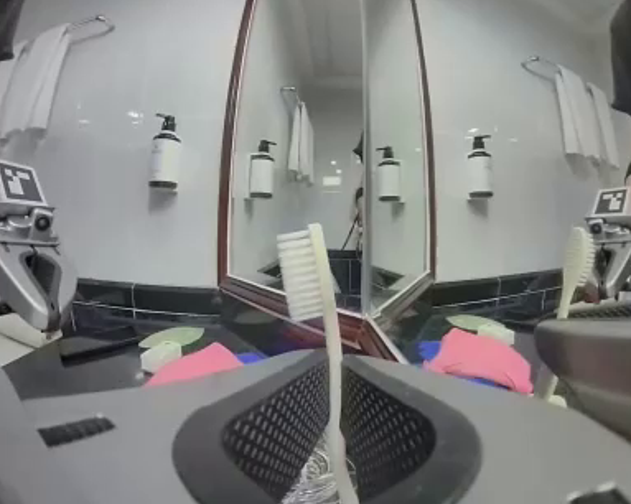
1. Need depth of the spot at x=448, y=130 from the camera.
~0.554 m.
2. Which sits closer to the camera, the spot at x=514, y=354 or the spot at x=498, y=224, in this frame?
The spot at x=514, y=354.
3. For this image, determine the depth of the spot at x=516, y=331.
~0.454 m.
4. Give the depth of the spot at x=127, y=210 relative to the camera.
~0.529 m.
5. What's the depth of the spot at x=430, y=223 in this frame?
~0.573 m.
6. Could you estimate how far the spot at x=445, y=323 is from the camera?
~0.559 m.
7. Find the real distance, not the image one, between the spot at x=445, y=323 and the spot at x=498, y=224.
~0.328 m.
